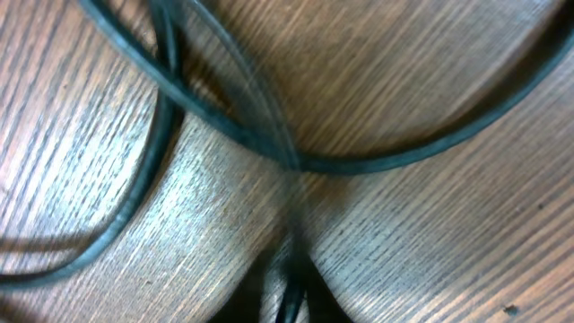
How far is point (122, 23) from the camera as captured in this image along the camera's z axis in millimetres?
74

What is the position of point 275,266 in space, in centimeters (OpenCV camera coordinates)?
(-0.4, 3.5, 9.9)

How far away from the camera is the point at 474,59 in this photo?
7.6 centimetres

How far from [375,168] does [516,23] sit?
0.166 feet

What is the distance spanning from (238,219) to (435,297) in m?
0.075

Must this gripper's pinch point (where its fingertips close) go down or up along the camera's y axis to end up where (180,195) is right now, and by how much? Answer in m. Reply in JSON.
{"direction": "up", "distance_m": 0.024}

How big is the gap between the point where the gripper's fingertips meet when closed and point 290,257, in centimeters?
0.3

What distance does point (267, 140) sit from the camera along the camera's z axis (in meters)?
0.084

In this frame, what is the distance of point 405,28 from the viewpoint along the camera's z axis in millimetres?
74

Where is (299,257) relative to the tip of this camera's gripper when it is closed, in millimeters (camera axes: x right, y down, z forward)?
(5, -2, 2)

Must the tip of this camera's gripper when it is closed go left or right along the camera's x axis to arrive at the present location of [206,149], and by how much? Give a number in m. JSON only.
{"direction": "left", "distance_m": 0.023}

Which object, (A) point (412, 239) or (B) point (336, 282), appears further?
(A) point (412, 239)

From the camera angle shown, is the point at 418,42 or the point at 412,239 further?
the point at 412,239

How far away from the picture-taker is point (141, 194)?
9.0 cm

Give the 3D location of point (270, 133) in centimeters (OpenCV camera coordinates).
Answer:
(-0.5, -0.8, 8.3)

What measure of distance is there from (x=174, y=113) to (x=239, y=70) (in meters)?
0.022

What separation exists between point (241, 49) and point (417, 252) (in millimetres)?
84

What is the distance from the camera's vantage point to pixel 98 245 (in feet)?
0.317

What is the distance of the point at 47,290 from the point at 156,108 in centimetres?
8.2

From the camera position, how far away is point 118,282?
4.02 inches

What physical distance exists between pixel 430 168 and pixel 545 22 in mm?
45

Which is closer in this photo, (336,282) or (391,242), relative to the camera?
(336,282)

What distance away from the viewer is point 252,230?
94 mm

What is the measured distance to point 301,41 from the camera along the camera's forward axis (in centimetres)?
7.5

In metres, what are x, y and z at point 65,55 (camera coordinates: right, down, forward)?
(-0.059, -0.029, 0.077)
